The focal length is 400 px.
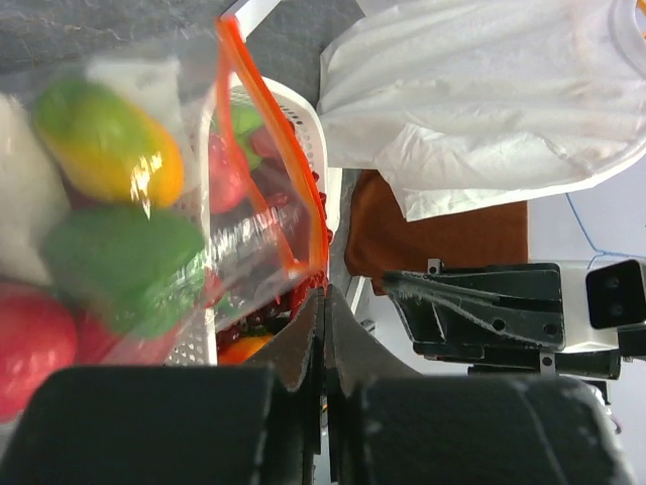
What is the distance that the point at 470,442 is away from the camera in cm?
3.0

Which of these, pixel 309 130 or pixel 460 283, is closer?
pixel 460 283

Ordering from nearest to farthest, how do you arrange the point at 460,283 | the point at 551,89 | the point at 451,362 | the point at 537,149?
the point at 460,283
the point at 451,362
the point at 537,149
the point at 551,89

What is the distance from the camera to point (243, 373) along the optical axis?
3.3 cm

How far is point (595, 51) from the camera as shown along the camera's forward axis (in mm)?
472

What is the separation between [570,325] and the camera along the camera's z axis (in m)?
0.261

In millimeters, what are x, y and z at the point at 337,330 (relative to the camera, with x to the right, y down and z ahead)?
(2, 22, 99)

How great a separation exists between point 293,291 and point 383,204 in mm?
439

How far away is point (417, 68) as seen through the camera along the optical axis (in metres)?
0.577

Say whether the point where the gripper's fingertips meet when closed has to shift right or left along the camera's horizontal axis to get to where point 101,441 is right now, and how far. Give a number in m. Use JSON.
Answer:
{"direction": "left", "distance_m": 0.016}

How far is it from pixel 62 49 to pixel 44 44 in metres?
0.012

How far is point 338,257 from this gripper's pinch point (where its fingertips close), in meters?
0.668

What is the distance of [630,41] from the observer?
0.464 m

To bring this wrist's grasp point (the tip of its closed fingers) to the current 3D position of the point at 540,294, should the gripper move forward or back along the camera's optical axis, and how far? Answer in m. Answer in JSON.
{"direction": "forward", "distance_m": 0.116}

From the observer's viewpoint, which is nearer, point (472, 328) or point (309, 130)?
point (472, 328)

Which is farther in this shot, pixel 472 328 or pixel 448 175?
pixel 448 175

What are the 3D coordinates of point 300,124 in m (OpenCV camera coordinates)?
(-0.036, -0.149, 0.495)

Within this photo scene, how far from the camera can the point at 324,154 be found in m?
0.518

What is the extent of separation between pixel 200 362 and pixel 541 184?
1.281 ft

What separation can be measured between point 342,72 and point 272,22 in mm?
149

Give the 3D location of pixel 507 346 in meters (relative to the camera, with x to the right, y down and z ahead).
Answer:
(0.125, 0.071, 0.276)

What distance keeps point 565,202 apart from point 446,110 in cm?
48.2

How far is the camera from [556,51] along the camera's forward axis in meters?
0.493

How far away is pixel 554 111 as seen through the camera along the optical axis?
1.471ft

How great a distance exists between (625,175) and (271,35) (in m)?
0.719

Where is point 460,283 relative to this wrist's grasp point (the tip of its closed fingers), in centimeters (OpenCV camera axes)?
(8.9, 0.8, 11.3)

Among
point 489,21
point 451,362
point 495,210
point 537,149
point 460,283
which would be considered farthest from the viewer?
point 495,210
